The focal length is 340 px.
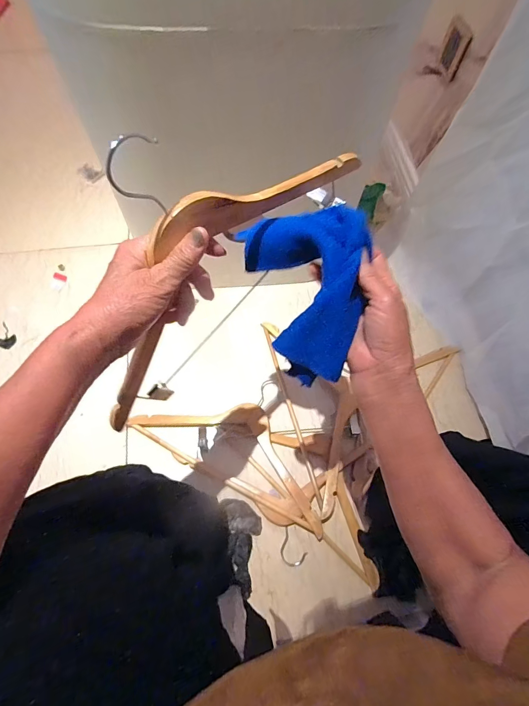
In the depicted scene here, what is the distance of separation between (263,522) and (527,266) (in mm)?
611

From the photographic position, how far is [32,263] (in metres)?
0.764

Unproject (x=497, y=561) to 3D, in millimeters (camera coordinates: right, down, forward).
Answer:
(190, 170, 278)

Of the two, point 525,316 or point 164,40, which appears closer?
point 164,40

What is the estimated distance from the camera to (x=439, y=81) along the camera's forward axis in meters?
0.683

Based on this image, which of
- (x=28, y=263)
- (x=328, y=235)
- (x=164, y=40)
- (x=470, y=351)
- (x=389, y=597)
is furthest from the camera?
(x=28, y=263)

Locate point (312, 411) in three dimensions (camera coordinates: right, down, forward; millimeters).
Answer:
(98, 118, 692)

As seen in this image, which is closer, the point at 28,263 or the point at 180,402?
the point at 180,402

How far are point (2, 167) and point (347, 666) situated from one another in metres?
1.131

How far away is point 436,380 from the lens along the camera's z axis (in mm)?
716

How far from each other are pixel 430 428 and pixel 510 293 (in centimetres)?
41.6

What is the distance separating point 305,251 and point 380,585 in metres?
0.557

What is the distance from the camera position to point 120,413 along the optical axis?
36.9 centimetres

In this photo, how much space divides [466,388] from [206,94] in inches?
27.60

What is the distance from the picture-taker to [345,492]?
2.058 feet

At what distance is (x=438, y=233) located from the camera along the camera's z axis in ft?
2.286

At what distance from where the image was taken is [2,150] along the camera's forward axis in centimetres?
84.0

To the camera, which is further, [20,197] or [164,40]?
[20,197]

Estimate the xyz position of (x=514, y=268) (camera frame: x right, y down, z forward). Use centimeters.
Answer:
(41.3, -14.0, 56.3)

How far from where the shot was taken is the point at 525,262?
0.543 m

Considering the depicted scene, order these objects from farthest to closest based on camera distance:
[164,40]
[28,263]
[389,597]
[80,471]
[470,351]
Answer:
[28,263] > [470,351] > [80,471] > [389,597] > [164,40]

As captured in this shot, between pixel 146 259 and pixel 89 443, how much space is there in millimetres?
497

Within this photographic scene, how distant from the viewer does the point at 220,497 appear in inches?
24.47
